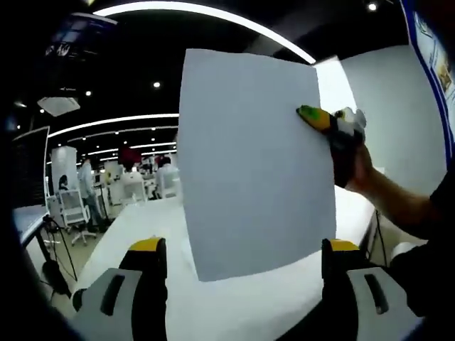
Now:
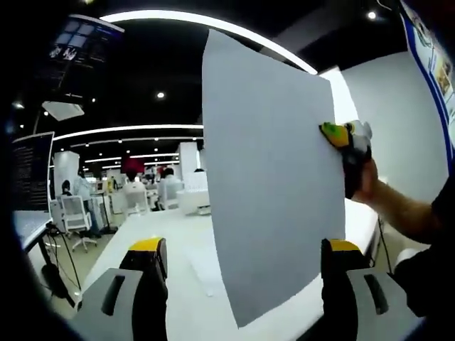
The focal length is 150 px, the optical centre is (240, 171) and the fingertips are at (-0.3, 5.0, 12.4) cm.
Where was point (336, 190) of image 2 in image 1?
[324, 177]
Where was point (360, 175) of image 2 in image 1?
[353, 161]
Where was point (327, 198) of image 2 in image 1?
[313, 187]
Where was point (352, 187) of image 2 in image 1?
[344, 176]
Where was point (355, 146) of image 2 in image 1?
[340, 129]
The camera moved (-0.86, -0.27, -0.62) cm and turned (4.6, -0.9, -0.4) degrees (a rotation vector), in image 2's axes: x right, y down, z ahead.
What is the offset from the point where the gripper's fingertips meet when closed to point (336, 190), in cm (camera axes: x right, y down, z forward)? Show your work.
In image 1: (324, 177)
Lens distortion: too large to triangulate
Estimated depth: about 17.2 cm
Right of the camera: about 13.0 cm
Down from the camera: about 2.7 cm
Offset = (right, down, depth) - fingertips = (13.0, 2.7, 17.2) - (-0.3, 5.0, 12.4) = (13.3, -2.3, 4.8) cm
Between the fingers? no
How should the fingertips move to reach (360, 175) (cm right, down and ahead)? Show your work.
In image 1: (353, 161)
Lens distortion: too large to triangulate
Estimated depth: about 20.4 cm
Right of the camera: about 21.4 cm
Down from the camera: about 0.7 cm
Offset = (right, down, depth) - fingertips = (21.4, 0.7, 20.4) - (-0.3, 5.0, 12.4) = (21.7, -4.3, 8.0) cm
Between the fingers? no
